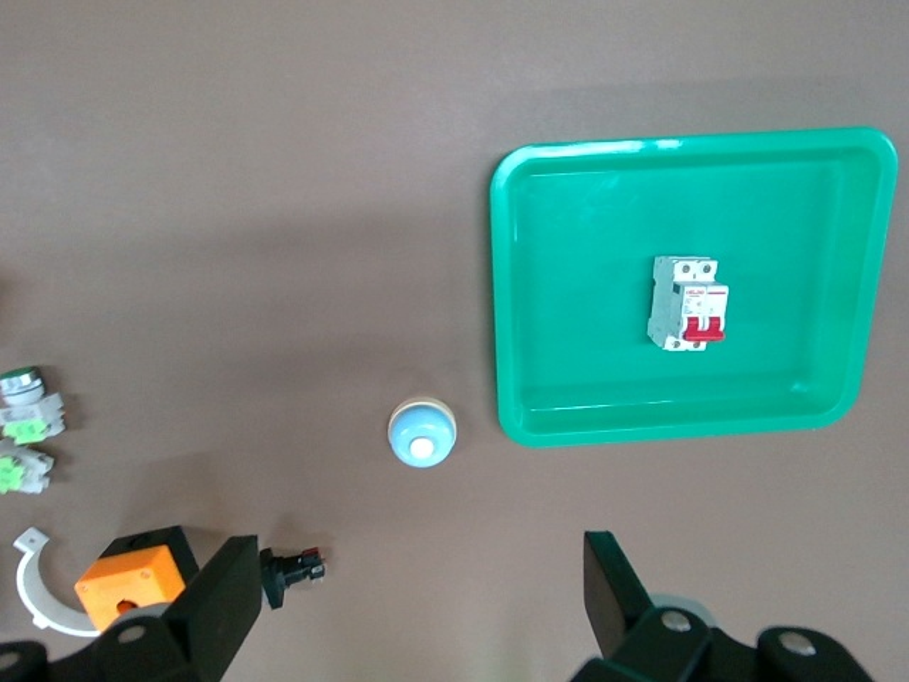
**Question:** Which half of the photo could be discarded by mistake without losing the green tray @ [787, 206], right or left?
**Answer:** left

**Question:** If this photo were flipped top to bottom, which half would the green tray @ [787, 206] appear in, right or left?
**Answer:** right

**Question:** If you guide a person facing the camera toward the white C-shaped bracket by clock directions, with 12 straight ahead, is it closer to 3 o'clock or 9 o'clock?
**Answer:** 3 o'clock

